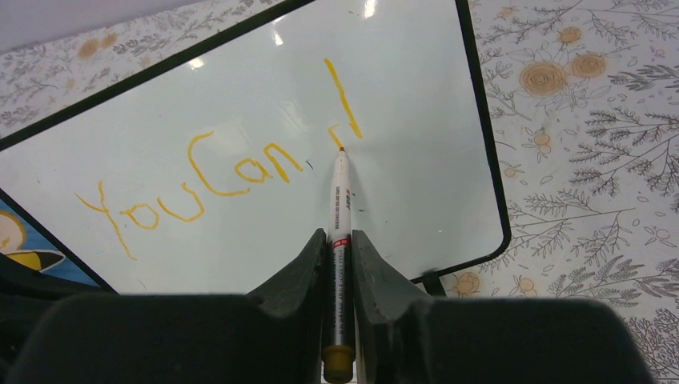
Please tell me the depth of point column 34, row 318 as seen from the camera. 23.5 cm
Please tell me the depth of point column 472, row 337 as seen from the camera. 3.2 cm
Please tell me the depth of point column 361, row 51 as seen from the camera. 17.2 cm
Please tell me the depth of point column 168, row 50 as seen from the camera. 49.2 cm
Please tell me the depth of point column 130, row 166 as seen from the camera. 20.8 cm
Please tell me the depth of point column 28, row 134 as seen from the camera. 19.8 cm
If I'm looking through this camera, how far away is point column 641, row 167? 27.9 cm
